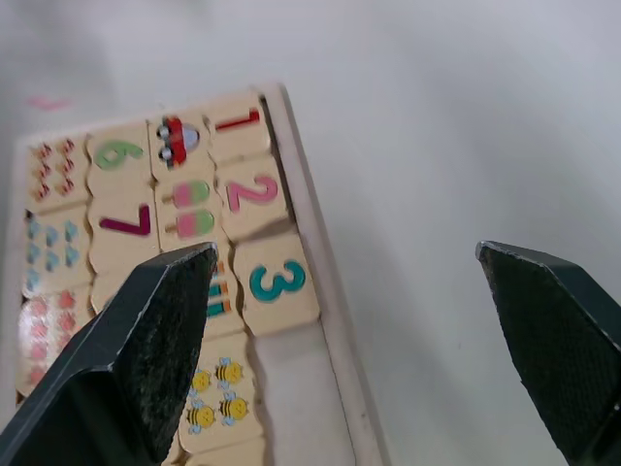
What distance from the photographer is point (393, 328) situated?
14.0 centimetres

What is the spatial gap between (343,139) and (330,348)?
9.1 cm

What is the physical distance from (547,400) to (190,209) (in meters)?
0.13

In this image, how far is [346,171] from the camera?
6.53 inches

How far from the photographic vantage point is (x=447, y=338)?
13.8 centimetres

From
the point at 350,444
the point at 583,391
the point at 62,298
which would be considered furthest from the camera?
the point at 62,298

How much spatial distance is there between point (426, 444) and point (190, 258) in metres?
0.10

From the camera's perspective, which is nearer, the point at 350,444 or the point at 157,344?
the point at 157,344

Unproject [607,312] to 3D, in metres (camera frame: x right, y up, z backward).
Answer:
(0.050, -0.014, -0.064)

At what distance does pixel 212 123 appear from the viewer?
0.17 meters

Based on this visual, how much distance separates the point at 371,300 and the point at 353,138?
0.242 feet

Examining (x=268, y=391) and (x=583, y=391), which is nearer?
(x=583, y=391)

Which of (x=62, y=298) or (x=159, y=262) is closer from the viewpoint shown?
(x=159, y=262)

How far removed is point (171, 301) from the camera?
7.3 centimetres

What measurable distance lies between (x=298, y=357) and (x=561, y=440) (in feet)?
0.27

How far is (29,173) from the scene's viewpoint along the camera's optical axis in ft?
0.56

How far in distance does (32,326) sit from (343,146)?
0.14 m

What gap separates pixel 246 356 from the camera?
0.440 feet

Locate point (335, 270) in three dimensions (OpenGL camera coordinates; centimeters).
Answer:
(0.9, -1.6, -14.8)

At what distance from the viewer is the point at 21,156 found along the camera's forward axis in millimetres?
174

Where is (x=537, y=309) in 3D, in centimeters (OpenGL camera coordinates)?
(4.6, -1.6, -7.7)

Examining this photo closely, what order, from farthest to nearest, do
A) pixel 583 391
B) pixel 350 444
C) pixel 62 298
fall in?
pixel 62 298
pixel 350 444
pixel 583 391

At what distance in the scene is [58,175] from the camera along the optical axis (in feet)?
0.55
